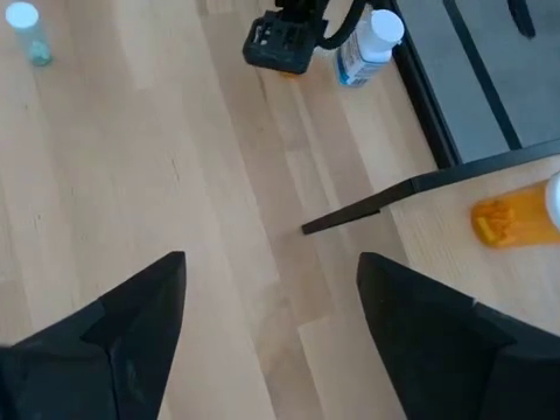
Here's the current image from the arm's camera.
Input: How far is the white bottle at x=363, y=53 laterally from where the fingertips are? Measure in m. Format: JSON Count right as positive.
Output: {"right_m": 0.124}
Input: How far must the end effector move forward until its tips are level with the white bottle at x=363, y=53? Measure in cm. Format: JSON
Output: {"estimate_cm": 34.9}
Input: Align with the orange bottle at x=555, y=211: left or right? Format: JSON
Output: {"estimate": "right"}
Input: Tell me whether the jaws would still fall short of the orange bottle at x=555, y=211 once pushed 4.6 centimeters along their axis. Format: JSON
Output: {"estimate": true}
